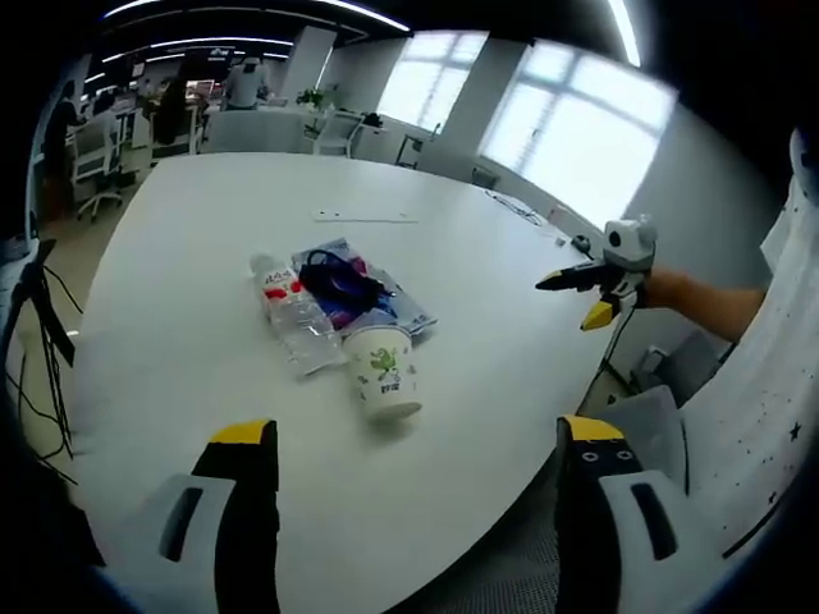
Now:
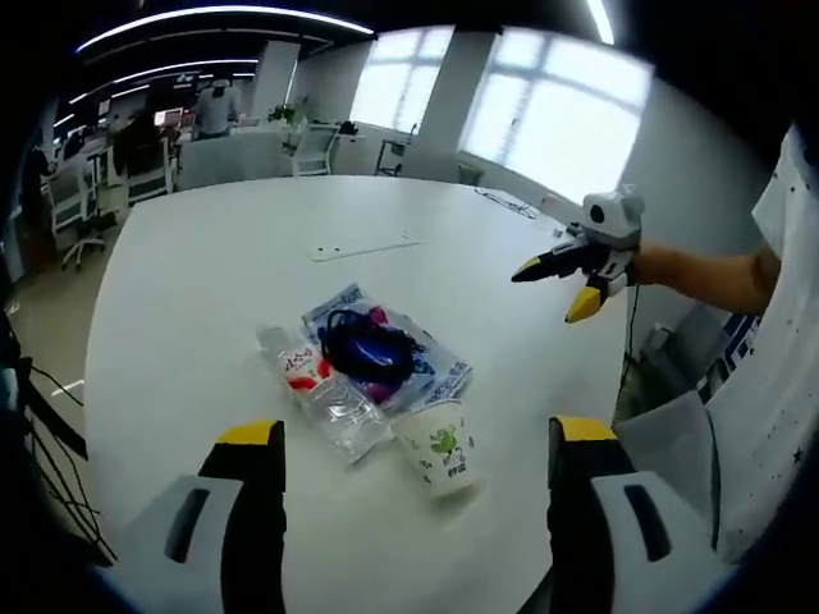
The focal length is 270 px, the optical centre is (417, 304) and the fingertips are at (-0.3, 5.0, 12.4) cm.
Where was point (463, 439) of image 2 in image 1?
[403, 364]
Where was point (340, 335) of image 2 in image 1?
[319, 270]
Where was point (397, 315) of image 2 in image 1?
[376, 269]
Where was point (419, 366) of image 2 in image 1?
[383, 309]
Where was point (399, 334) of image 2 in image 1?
[372, 281]
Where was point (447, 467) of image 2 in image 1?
[381, 383]
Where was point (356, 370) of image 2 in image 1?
[322, 294]
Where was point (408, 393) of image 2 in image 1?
[367, 326]
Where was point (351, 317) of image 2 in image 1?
[333, 260]
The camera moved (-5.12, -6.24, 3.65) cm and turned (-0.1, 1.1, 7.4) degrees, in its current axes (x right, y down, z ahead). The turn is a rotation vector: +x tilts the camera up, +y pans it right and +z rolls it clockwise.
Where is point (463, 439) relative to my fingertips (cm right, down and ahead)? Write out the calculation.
Same point in image 1: (403, 364)
Lens distortion: too large to triangulate
Depth ≈ 21.4 cm
Right of the camera ≈ 4.1 cm
Down from the camera ≈ 11.9 cm
Offset = (right, down, depth) − fingertips = (4.1, 11.9, 21.4) − (-0.3, 5.0, 12.4) = (4.4, 6.9, 9.0) cm
Would closing now pinch that exact spot? no
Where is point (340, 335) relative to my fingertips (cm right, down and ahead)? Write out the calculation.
Same point in image 1: (319, 270)
Lens distortion: small
Without the rotation = (319, 270) rotated by (0.1, -1.1, -7.4) degrees = (309, 283)
Disparity in y = 283 − 335 = -52 px
Pixels from centre = 283 − 304 = -21 px
Depth = (focal length × move down − pixels from centre × move ahead) ÷ disparity = (270 × (-6.24) − (-21) × 3.65) ÷ (-52) = (-1684.8 − (-76.65)) ÷ (-52) = -1608.15 ÷ (-52) = 30.9 cm
Right of the camera ≈ -9.0 cm
Down from the camera ≈ 3.7 cm
Offset = (right, down, depth) − fingertips = (-9.0, 3.7, 30.9) − (-0.3, 5.0, 12.4) = (-8.7, -1.3, 18.5) cm
Would closing now pinch that exact spot? no
